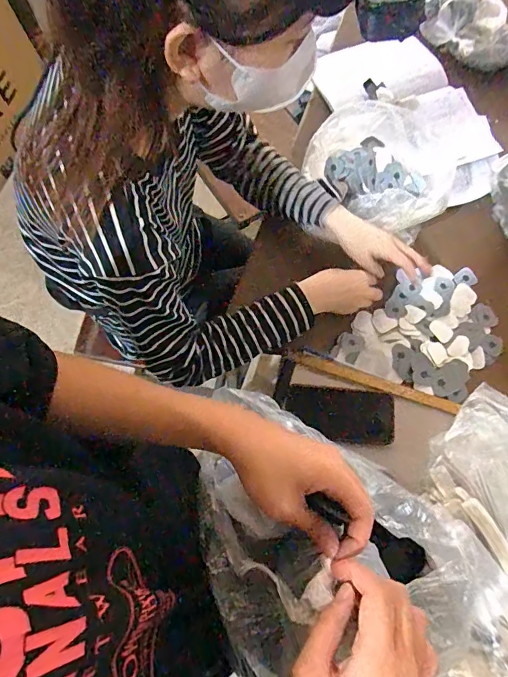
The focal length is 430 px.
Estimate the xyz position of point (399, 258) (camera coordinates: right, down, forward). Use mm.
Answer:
(244, -134, 728)

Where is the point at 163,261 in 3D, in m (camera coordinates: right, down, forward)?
(-0.103, -0.088, 0.491)

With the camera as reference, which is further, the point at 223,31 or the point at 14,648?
the point at 223,31

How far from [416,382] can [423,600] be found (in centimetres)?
36.9

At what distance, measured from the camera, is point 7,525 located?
227 millimetres

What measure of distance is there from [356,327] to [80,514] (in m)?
0.535

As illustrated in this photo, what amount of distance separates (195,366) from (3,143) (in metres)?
1.490

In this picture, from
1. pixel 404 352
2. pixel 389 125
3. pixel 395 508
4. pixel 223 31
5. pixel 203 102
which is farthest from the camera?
pixel 389 125

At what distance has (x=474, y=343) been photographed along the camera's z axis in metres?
0.711

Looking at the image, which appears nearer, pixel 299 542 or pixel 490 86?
pixel 299 542

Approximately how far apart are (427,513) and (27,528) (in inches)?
12.65

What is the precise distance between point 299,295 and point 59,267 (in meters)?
0.349

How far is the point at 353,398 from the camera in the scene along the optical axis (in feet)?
2.199

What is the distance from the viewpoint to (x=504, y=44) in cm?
87.8

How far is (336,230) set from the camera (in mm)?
683

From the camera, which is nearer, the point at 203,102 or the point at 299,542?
the point at 299,542

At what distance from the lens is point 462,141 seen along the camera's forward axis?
84.2 centimetres

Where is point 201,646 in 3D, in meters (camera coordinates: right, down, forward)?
(-0.043, 0.249, 0.351)

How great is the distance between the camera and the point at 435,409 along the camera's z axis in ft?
2.183

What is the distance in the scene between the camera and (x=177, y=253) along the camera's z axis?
51.9 cm

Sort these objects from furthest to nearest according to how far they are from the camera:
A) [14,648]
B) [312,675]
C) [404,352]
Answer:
[404,352], [312,675], [14,648]

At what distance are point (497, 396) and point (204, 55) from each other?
523 mm

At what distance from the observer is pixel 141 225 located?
0.452 m
